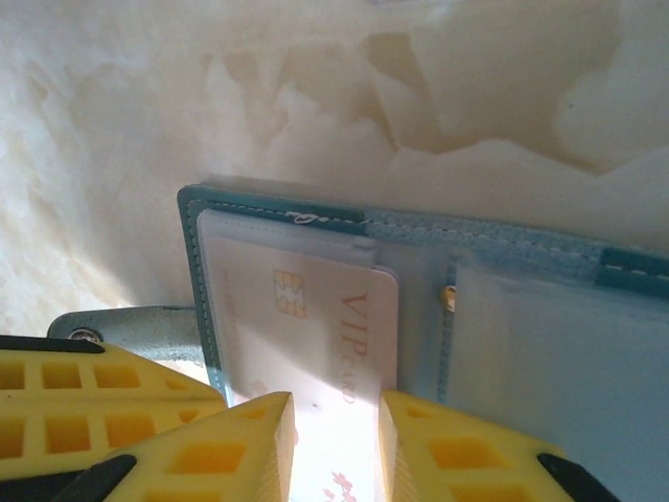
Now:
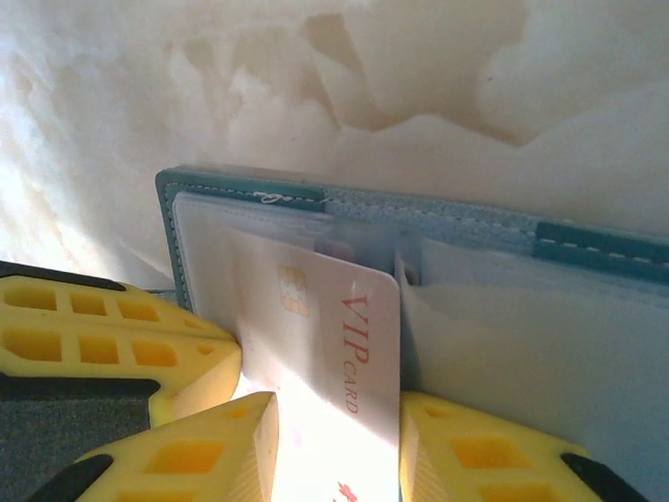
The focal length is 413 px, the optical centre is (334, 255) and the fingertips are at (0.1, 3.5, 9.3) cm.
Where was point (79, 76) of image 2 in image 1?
[102, 86]
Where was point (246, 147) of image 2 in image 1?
[288, 165]
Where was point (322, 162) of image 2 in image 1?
[373, 183]
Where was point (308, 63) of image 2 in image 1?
[366, 81]
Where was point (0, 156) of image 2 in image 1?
[5, 164]
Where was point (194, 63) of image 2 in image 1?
[236, 77]
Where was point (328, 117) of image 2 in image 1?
[385, 138]
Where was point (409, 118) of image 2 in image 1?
[476, 142]
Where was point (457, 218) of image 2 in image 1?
[511, 241]
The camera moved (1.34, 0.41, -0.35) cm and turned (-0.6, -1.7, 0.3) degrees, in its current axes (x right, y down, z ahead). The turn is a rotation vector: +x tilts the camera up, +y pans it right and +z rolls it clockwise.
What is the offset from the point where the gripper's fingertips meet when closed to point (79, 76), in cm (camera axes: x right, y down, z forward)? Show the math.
Match in image 1: (102, 86)
Lens distortion: small
With the camera's turn undone = (102, 86) rotated by (0.6, 1.7, -0.3) degrees = (116, 85)
Disparity in x = 116 − 79 = 37 px
Pixels from centre = 116 − 334 = -218 px
Depth = (focal length × move right − pixels from centre × move ahead) ÷ disparity = (413 × 1.34 − (-218) × (-0.35)) ÷ 37 = (553.42 − 76.3) ÷ 37 = 477.12 ÷ 37 = 12.9 cm
Right of the camera ≈ -8.1 cm
Down from the camera ≈ -5.7 cm
From the fingertips = (right, down, depth) − fingertips = (-8.1, -5.7, 12.9) − (0.1, 3.5, 9.3) = (-8.2, -9.2, 3.6) cm
If I closed now, would that point be between the fingertips? no
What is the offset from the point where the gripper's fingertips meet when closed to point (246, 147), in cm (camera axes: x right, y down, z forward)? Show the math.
Match in image 1: (288, 165)
Lens distortion: small
With the camera's turn undone = (288, 165) rotated by (0.6, 1.7, -0.3) degrees = (300, 161)
Disparity in x = 300 − 246 = 54 px
Pixels from centre = 300 − 334 = -34 px
Depth = (focal length × move right − pixels from centre × move ahead) ÷ disparity = (413 × 1.34 − (-34) × (-0.35)) ÷ 54 = (553.42 − 11.9) ÷ 54 = 541.52 ÷ 54 = 10.0 cm
Right of the camera = (x − centre x) × depth ÷ focal length = (246 − 334) × 10.0 ÷ 413 = -2.1 cm
Down from the camera = (y − centre y) × depth ÷ focal length = (147 − 255) × 10.0 ÷ 413 = -2.6 cm
From the fingertips = (right, down, depth) − fingertips = (-2.1, -2.6, 10.0) − (0.1, 3.5, 9.3) = (-2.2, -6.1, 0.7) cm
If I closed now, would that point be between the fingertips? no
